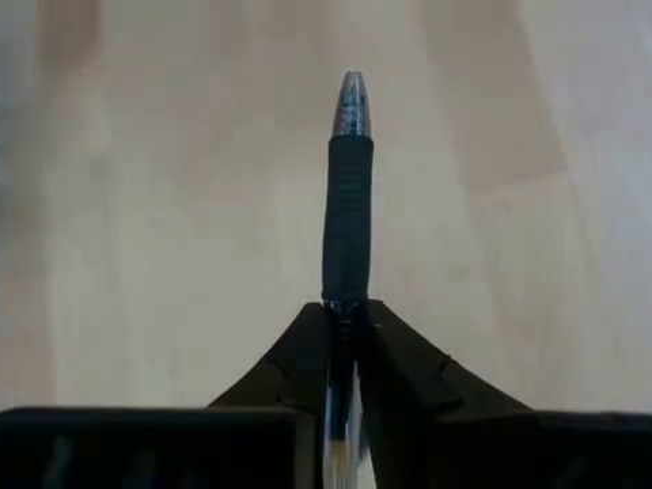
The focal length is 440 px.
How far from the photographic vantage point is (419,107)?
0.746 feet

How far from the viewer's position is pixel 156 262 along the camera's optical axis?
9.28 inches

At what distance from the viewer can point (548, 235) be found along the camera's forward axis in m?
0.21

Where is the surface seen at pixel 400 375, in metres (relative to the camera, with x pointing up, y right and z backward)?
(-0.021, 0.012, -0.070)

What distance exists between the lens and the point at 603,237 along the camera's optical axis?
0.668ft

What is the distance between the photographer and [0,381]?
0.24 m

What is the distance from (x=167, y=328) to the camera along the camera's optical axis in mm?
228

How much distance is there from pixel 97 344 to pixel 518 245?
0.731 feet

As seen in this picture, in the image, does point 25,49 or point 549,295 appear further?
point 25,49

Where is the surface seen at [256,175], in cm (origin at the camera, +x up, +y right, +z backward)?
(3.7, -3.8, -23.5)

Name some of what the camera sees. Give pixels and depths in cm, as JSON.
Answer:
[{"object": "black pen", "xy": [347, 190], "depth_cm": 9.7}]

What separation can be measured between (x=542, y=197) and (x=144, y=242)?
0.20 metres

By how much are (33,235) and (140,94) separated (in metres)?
0.11

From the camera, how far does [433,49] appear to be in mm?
231

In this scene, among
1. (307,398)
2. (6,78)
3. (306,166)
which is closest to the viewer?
(307,398)

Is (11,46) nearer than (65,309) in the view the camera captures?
No

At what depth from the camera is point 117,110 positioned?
25.6 centimetres

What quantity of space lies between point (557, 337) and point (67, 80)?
309mm
